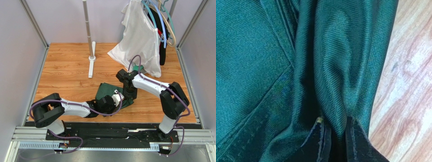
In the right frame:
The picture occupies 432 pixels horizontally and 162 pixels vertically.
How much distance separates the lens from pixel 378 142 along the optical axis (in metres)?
0.161

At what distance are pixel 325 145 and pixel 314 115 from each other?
0.143ft

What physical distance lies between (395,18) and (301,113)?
0.215 ft

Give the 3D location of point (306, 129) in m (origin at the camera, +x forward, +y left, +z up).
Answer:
(0.151, 0.008, -0.022)

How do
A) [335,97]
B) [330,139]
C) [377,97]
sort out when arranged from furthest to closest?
[377,97], [335,97], [330,139]

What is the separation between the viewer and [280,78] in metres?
0.156

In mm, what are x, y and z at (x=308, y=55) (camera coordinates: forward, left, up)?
(149, 7, 11)

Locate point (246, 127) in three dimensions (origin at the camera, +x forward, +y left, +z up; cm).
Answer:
(15.6, 3.6, -2.2)

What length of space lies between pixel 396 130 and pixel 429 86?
0.027 m

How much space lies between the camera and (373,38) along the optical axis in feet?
0.473

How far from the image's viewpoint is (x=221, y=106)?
0.157m

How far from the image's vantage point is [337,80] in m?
0.141

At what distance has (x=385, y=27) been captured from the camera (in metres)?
0.148

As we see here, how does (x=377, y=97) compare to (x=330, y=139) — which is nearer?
(x=330, y=139)

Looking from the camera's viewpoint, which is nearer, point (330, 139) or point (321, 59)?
point (330, 139)

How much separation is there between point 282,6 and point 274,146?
0.065 m

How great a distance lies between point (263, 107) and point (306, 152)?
0.197 ft

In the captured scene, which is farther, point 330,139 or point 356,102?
point 356,102

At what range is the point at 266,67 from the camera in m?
0.157

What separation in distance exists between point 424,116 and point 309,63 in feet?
0.207

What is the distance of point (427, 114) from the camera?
16.1cm

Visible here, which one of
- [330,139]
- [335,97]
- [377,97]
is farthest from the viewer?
[377,97]

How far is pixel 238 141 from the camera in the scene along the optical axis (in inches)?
6.14
